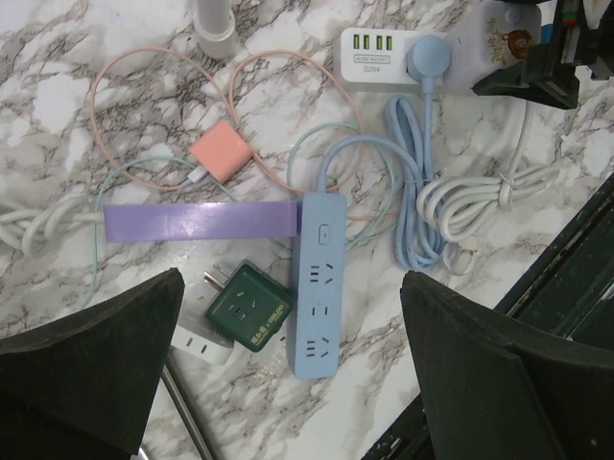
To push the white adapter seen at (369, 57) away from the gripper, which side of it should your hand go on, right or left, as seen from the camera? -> left
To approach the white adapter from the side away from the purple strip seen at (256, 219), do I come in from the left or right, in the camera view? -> right
